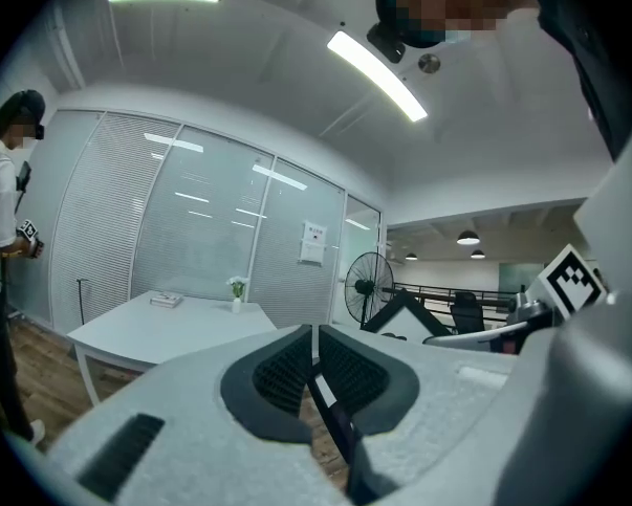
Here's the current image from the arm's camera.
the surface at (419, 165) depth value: 236 cm.
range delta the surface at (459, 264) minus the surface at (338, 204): 256 cm.
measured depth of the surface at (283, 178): 167 cm.
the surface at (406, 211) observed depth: 248 cm.
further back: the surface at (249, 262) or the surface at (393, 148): The surface at (393, 148).
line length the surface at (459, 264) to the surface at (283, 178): 653 cm.
